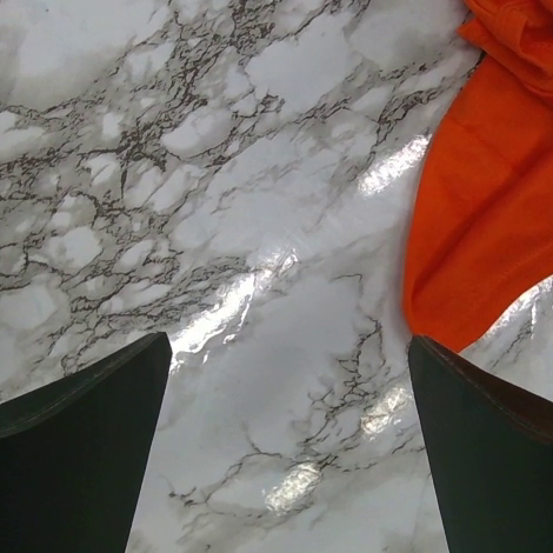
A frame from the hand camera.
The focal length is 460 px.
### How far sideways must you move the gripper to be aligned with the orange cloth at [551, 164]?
Right: 12.5 centimetres.

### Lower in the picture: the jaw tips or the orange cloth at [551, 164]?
The jaw tips.

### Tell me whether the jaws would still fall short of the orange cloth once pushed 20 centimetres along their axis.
No.

